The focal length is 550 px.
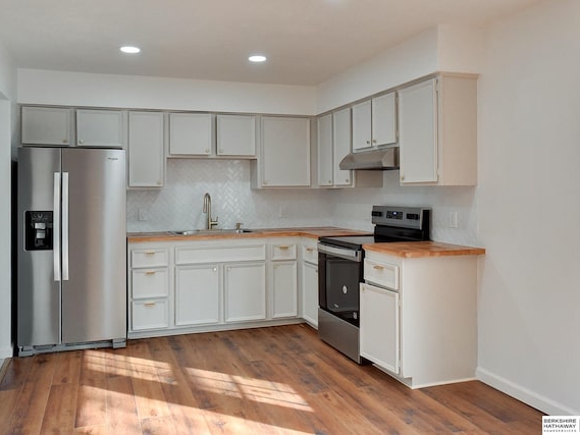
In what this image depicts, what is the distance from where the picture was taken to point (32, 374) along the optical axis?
3.89m

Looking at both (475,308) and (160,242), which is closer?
(475,308)

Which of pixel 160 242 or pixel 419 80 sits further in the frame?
pixel 160 242

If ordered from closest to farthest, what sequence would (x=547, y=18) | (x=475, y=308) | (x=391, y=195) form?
(x=547, y=18) → (x=475, y=308) → (x=391, y=195)

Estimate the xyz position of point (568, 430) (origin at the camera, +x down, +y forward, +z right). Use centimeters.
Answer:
(114, 294, 149)

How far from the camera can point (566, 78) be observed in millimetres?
3023

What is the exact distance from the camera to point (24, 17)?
11.2 ft

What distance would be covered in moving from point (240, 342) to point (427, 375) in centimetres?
173

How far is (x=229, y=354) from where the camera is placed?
14.3 feet

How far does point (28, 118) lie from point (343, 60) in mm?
2764

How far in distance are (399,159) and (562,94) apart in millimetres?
1306

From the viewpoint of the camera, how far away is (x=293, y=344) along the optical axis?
4.63 metres

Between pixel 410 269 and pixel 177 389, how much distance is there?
169 centimetres

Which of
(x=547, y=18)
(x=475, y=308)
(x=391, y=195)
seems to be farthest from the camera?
(x=391, y=195)

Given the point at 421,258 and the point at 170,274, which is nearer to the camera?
the point at 421,258

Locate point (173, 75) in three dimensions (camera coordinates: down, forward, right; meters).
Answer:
(-1.30, 5.05, -1.07)

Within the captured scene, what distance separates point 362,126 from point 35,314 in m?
3.06

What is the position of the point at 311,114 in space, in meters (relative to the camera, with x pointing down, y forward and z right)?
(-1.05, 5.60, 0.22)

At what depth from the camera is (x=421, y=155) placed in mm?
3802

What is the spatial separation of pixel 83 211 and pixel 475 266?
9.93ft

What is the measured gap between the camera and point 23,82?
4.72 metres

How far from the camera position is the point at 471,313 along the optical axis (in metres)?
3.71

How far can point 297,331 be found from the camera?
16.7 feet
